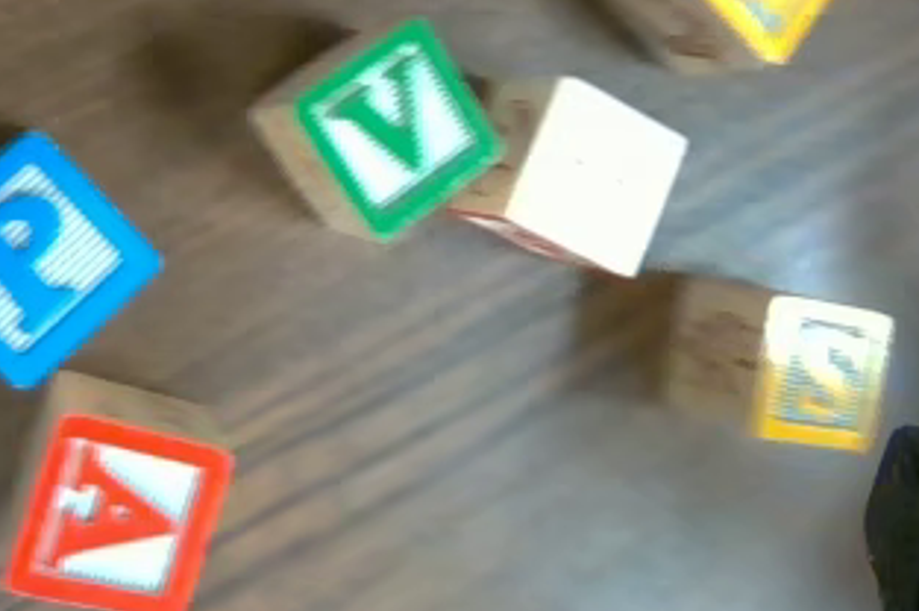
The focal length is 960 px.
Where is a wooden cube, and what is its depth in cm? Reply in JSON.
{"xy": [579, 183], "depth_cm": 18.4}
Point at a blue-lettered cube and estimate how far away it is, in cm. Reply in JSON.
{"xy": [24, 259], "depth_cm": 15.2}
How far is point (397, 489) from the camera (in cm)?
20.5
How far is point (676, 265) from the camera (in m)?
0.226
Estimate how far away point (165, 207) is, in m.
0.189
